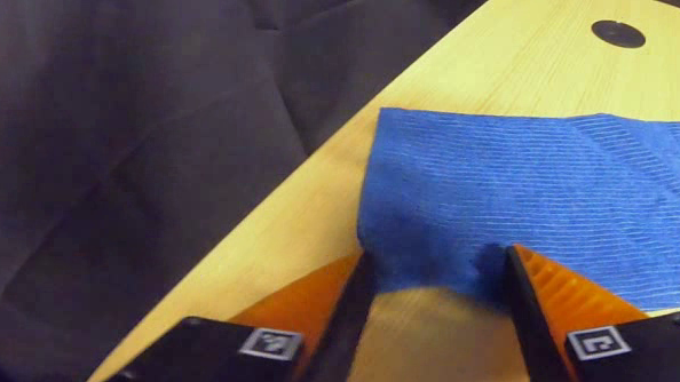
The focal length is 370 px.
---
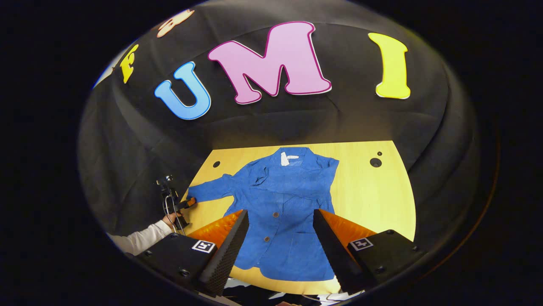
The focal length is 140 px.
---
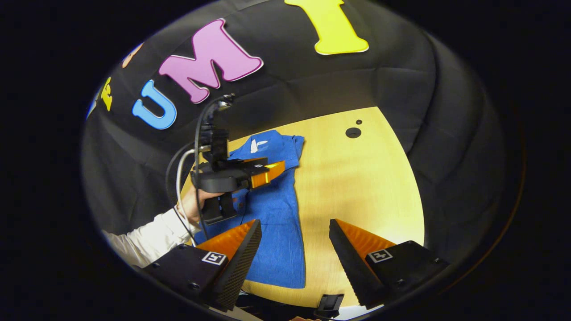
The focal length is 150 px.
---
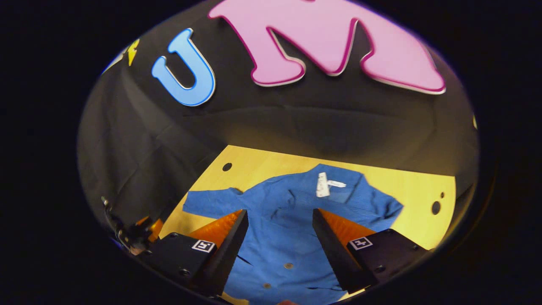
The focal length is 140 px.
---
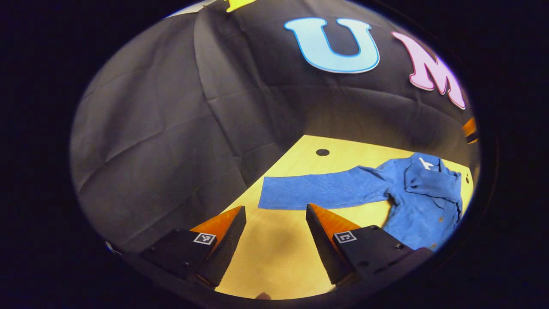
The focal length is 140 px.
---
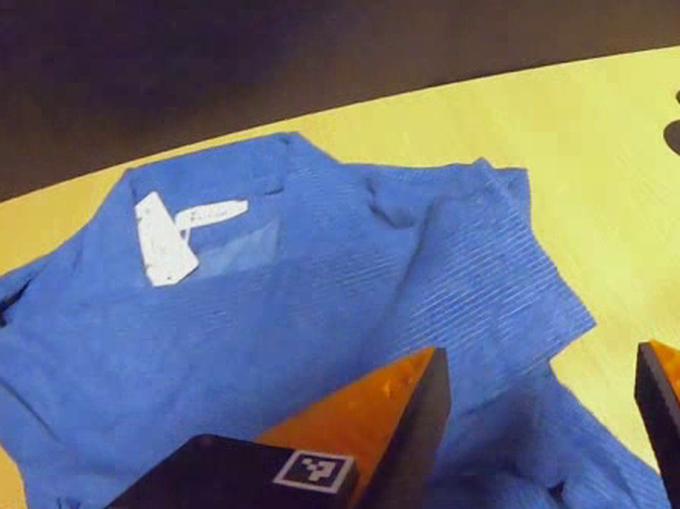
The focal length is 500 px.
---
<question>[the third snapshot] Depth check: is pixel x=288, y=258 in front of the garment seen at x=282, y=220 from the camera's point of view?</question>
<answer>Yes.</answer>
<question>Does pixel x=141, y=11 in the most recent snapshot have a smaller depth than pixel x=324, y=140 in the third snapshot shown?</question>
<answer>Yes.</answer>
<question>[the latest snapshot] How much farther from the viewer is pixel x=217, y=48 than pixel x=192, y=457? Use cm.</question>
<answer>Roughly 19.6 cm.</answer>
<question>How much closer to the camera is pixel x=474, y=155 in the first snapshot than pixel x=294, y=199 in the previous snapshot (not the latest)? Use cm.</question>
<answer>15.7 cm.</answer>
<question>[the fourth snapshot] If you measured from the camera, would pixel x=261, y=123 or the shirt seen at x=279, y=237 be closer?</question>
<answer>The shirt seen at x=279, y=237.</answer>
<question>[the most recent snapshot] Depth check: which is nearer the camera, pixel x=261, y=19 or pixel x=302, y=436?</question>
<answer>Pixel x=302, y=436.</answer>
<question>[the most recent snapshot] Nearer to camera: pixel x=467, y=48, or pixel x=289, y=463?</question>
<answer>Pixel x=289, y=463.</answer>
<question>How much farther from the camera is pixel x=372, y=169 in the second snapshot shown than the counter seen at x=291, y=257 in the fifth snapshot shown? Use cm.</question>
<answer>23.5 cm.</answer>
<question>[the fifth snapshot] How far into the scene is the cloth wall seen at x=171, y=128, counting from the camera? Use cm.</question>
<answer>Roughly 42.7 cm.</answer>
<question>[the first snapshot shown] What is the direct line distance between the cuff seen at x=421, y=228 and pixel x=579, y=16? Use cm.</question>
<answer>Roughly 26.8 cm.</answer>
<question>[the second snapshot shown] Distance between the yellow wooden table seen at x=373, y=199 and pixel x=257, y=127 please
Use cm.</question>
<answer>Roughly 59.5 cm.</answer>
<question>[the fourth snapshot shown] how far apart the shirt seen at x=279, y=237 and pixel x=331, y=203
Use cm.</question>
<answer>Roughly 17.2 cm.</answer>
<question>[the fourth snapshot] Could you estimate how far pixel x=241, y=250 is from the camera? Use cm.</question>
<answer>Roughly 28.3 cm.</answer>
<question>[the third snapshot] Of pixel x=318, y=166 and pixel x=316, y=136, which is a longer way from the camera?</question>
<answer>Pixel x=316, y=136.</answer>
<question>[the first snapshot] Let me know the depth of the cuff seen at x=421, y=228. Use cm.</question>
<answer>Roughly 16.9 cm.</answer>
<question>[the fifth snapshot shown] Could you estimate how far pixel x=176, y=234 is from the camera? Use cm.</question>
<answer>Roughly 6.3 cm.</answer>
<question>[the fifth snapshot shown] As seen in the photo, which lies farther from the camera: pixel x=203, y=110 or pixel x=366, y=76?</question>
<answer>Pixel x=203, y=110.</answer>
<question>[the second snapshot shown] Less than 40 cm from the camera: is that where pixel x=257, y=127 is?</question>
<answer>No.</answer>
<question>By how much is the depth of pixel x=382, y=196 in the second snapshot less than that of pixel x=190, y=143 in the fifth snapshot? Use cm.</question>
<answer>15.6 cm.</answer>
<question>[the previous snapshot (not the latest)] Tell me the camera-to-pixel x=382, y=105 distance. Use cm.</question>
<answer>Roughly 33.9 cm.</answer>
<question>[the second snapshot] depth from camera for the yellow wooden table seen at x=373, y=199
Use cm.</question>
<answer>Roughly 35.0 cm.</answer>
